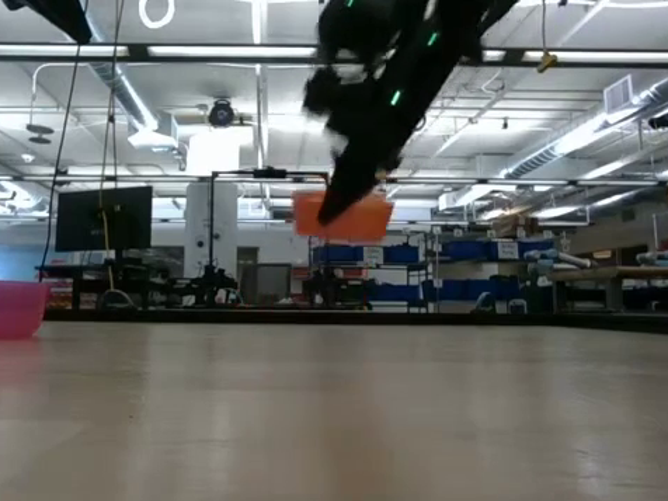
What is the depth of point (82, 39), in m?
0.474
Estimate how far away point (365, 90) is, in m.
0.431
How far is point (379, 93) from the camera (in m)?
0.429
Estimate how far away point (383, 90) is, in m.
0.427
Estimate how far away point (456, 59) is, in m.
0.423
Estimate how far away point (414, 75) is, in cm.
41.6
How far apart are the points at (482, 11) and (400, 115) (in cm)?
11.1
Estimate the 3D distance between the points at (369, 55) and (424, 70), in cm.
6.1
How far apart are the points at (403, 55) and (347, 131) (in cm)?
11.3
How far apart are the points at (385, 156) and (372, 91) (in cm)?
10.4
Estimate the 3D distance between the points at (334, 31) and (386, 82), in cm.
7.2
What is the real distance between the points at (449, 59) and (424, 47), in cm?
2.7
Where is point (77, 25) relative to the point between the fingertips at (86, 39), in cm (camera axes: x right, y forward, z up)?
-0.1, -1.8, 0.6
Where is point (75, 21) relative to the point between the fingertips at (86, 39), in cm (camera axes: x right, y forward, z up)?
-0.3, -2.1, 0.8
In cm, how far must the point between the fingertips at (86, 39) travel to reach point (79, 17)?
2.4
